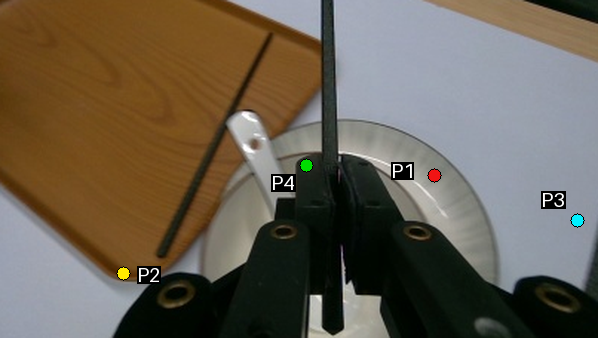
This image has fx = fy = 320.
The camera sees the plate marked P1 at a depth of 229 mm.
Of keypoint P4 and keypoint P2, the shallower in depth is keypoint P4.
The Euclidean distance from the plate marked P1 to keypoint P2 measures 228 mm.
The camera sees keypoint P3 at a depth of 235 mm.
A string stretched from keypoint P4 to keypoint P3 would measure 249 mm.
